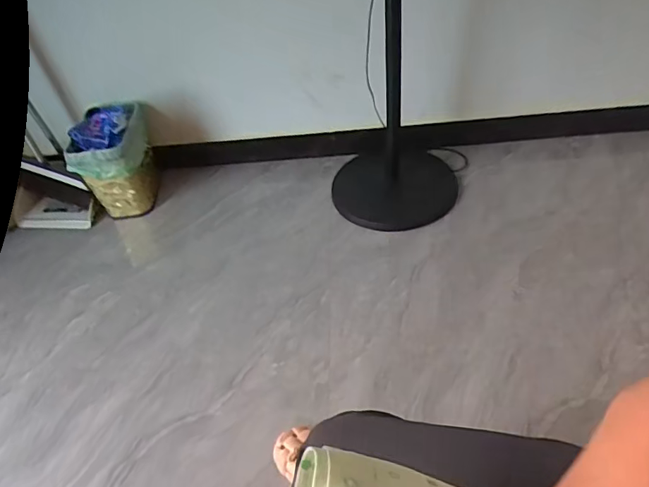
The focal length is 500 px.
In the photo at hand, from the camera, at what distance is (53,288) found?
1.339 m

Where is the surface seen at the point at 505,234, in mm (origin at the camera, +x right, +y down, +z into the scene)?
(489, -24, 1342)

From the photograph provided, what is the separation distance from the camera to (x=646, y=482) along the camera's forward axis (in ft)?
0.767

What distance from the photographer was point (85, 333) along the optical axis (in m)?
1.202

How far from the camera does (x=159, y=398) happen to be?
1.091 m

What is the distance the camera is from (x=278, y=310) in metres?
1.246

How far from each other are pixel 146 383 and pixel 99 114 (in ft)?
2.375

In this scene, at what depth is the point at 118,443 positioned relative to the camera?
1.037 m

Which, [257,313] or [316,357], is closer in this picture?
[316,357]

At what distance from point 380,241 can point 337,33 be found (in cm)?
54.9

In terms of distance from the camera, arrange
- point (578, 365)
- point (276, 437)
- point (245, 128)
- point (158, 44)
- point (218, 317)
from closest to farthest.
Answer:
point (276, 437)
point (578, 365)
point (218, 317)
point (158, 44)
point (245, 128)

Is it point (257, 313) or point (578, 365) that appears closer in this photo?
point (578, 365)

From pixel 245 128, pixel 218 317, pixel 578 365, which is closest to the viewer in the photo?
pixel 578 365

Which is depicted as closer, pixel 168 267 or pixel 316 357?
pixel 316 357

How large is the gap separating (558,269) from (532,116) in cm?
57.7

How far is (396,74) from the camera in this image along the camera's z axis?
1145 millimetres

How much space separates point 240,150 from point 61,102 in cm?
52.1

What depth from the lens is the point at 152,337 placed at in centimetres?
120.1

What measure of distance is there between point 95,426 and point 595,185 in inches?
60.18

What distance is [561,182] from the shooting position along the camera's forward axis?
61.03 inches

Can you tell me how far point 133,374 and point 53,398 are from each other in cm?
18.1

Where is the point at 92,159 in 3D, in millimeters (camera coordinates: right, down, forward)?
(-600, -218, 1283)

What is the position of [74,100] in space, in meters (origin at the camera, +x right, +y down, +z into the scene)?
(-0.713, -0.407, 1.416)
